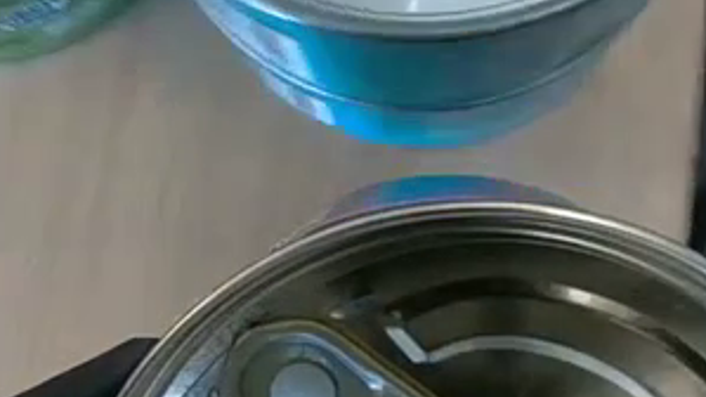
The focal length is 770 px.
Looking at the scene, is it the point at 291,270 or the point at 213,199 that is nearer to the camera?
the point at 291,270

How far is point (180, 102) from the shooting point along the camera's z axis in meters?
0.151

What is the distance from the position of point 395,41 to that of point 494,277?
3.0cm

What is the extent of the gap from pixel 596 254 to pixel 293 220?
0.076 metres

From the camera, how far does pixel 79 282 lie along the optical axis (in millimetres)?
148

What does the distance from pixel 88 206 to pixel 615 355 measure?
106 millimetres

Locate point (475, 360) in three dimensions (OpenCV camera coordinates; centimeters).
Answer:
(1.4, 1.8, 8.2)

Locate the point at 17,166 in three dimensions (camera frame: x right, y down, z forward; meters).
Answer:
(-0.065, -0.006, 0.152)

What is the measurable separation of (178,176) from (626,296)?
94mm

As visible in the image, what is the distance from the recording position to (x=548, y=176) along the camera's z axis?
145 mm

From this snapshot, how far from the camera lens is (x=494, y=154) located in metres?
0.146

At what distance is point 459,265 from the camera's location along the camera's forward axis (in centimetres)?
8.2

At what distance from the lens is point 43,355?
0.483ft

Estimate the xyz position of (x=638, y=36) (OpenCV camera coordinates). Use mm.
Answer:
(56, -31, 148)

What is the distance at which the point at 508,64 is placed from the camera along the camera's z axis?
103 mm

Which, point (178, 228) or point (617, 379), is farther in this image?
point (178, 228)

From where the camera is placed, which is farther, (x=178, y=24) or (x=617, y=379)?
(x=178, y=24)

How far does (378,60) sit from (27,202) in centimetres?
8.7

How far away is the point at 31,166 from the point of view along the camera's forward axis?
0.152m

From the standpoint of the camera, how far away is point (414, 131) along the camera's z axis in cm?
13.3
